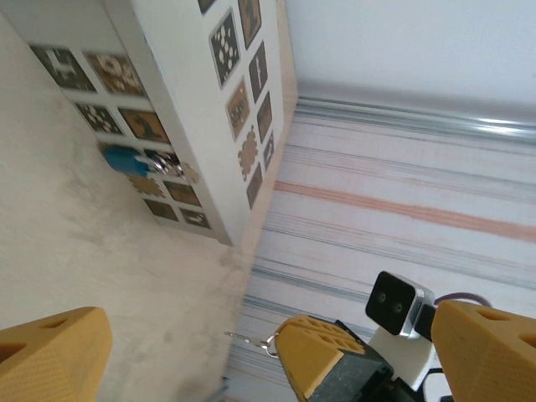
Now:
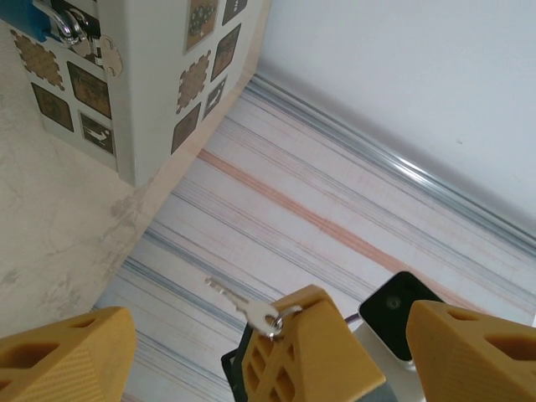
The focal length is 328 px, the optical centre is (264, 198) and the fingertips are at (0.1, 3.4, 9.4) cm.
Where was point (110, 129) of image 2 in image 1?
[202, 213]
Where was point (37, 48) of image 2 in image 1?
[143, 179]
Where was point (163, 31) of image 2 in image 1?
[216, 139]
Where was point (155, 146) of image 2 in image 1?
[237, 211]
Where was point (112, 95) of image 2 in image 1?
[198, 193]
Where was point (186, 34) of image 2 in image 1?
[232, 129]
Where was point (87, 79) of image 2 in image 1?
[178, 187]
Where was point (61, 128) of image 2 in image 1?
[170, 221]
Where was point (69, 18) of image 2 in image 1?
[158, 159]
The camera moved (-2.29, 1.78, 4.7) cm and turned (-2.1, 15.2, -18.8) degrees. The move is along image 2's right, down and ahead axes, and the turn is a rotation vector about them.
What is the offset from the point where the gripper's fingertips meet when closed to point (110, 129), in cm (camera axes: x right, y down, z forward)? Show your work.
Match in image 1: (202, 213)
Lens distortion: small
Corrected for the turn = (202, 213) rotated by (2.1, -15.2, 18.8) degrees = (107, 164)
Parallax in y = 164 - 129 = 35 px
Pixels from centre = 164 - 198 = -34 px
Depth = (focal length * move down - pixels from centre * move ahead) / parallax = (328 * 1.78 - (-34) * 4.7) / 35 = (583.84 - (-159.8)) / 35 = 743.64 / 35 = 21.2 cm
Right of the camera: about -10.1 cm
Down from the camera: about -4.6 cm
From the fingertips = (right, down, depth) - fingertips = (-10.1, -4.6, 21.2) - (0.1, 3.4, 9.4) = (-10.2, -8.0, 11.8) cm
Is that point where the fingertips would close? no
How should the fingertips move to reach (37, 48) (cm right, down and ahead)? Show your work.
Match in image 1: (143, 179)
Lens distortion: small
Corrected for the turn = (143, 179) rotated by (2.1, -15.2, 18.8) degrees = (49, 104)
Parallax in y = 104 - 48 = 56 px
Pixels from centre = 104 - 198 = -94 px
Depth = (focal length * move down - pixels from centre * move ahead) / parallax = (328 * 1.78 - (-94) * 4.7) / 56 = (583.84 - (-441.8)) / 56 = 1025.64 / 56 = 18.3 cm
Right of the camera: about -12.9 cm
Down from the camera: about -8.6 cm
From the fingertips = (right, down, depth) - fingertips = (-12.9, -8.6, 18.3) - (0.1, 3.4, 9.4) = (-13.0, -12.0, 8.9) cm
Is that point where the fingertips would close? no
